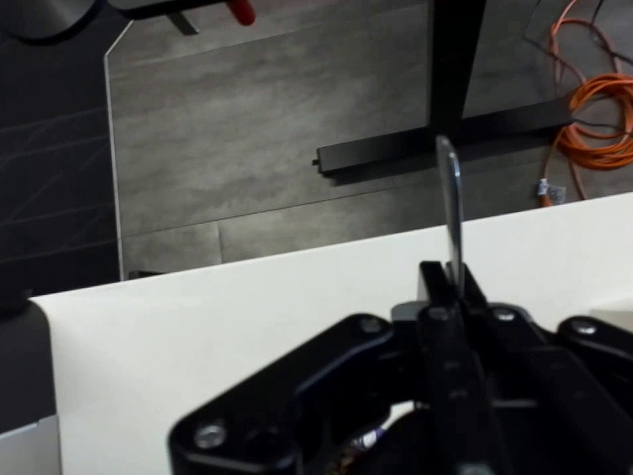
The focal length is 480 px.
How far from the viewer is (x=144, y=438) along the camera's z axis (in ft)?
1.066

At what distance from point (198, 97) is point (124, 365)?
1.093 m

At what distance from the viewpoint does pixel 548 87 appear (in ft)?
3.620

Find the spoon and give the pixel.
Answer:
[451, 191]

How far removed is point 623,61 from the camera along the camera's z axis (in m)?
1.068

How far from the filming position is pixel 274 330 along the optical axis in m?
0.314

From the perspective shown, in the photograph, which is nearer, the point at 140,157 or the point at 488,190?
the point at 488,190

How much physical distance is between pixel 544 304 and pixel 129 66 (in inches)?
53.40

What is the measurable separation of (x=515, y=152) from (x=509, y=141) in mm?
31

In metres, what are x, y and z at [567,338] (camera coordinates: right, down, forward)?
(0.060, 0.024, 0.111)

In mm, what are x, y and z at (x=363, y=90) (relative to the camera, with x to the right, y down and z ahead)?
(120, -369, 1212)

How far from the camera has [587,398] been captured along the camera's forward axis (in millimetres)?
84

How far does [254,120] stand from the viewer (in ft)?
4.164

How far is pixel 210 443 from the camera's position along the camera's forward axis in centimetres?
8.5

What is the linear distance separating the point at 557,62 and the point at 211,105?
86.4 cm

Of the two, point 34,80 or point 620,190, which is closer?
point 620,190

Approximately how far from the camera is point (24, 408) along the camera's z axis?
31.5 cm

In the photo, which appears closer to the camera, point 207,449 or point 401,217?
point 207,449
